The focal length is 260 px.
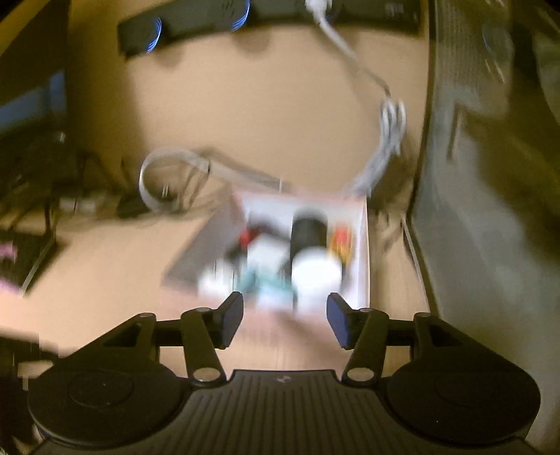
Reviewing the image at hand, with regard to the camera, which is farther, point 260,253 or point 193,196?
point 193,196

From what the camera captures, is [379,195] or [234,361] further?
[379,195]

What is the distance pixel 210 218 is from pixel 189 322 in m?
0.25

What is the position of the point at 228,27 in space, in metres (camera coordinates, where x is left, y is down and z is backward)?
(0.079, -0.285, -0.270)

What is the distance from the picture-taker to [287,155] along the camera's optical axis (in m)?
0.41

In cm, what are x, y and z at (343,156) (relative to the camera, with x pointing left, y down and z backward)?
(-9.1, -12.4, -39.8)

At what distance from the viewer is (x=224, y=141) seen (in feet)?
1.36

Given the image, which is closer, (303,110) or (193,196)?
(303,110)

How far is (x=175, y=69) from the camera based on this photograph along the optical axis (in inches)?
13.71

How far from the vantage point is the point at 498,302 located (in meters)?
0.13

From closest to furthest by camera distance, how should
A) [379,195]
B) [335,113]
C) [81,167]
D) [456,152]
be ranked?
[456,152] < [335,113] < [379,195] < [81,167]

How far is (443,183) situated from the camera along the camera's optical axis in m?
0.24

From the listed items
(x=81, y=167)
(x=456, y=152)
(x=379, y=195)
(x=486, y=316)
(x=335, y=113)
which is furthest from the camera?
(x=81, y=167)

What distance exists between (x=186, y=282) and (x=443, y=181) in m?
0.30

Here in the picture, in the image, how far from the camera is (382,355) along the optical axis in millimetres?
64

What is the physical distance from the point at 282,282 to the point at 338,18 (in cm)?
35.3

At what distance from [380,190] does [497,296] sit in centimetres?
28.2

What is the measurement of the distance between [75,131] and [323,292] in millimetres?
643

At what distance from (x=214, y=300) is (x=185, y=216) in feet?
0.88

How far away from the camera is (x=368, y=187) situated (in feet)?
1.27

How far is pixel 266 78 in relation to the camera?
344 millimetres

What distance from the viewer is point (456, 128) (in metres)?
0.21

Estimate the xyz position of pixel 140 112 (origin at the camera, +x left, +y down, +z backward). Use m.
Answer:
(0.273, -0.231, -0.401)
